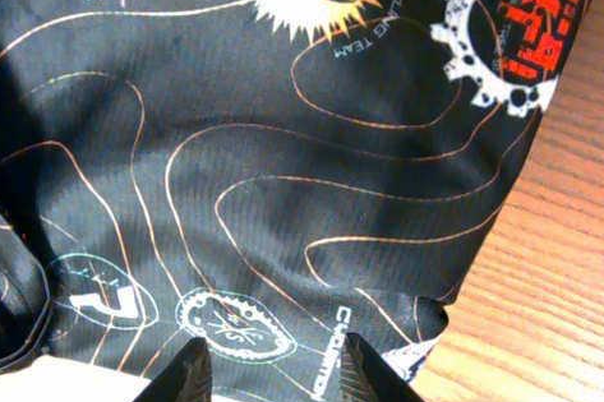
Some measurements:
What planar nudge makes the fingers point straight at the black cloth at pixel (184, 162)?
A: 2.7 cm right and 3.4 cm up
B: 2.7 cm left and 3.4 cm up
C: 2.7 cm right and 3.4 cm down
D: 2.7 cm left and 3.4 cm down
B: 2.7 cm left and 3.4 cm up
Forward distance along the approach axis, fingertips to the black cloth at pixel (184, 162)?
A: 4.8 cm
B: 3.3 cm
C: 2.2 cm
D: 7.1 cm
A: 4.8 cm
